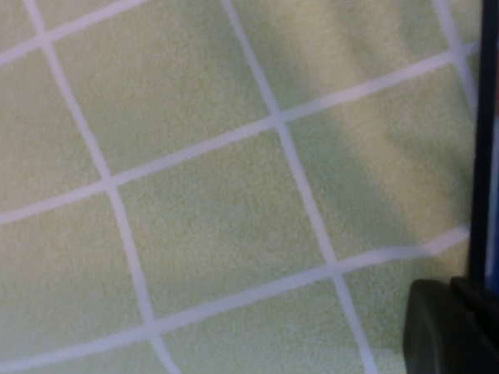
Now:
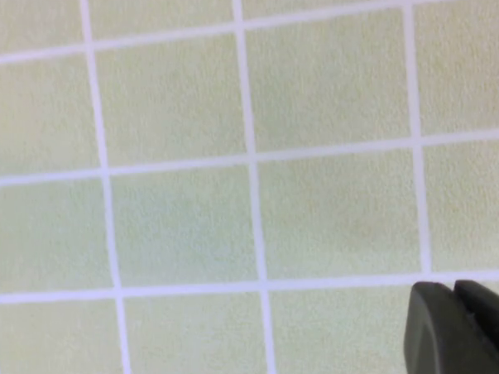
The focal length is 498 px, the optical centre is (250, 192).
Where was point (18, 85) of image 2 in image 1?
out of view
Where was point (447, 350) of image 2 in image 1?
on the gripper
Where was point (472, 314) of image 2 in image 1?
on the gripper
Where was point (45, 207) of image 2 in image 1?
out of view
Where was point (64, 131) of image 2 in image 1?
out of view
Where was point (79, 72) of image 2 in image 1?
out of view
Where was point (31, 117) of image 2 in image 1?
out of view
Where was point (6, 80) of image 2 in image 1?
out of view
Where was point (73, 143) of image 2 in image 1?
out of view
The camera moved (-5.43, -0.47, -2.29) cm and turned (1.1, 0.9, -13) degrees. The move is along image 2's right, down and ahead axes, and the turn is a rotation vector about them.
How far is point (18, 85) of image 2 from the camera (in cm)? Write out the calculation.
Match in image 1: out of view, so can't triangulate
Estimated depth ≈ 21.8 cm
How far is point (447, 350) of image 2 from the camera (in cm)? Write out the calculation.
Match in image 1: it moves with the camera, so can't triangulate
Estimated depth ≈ 8.1 cm
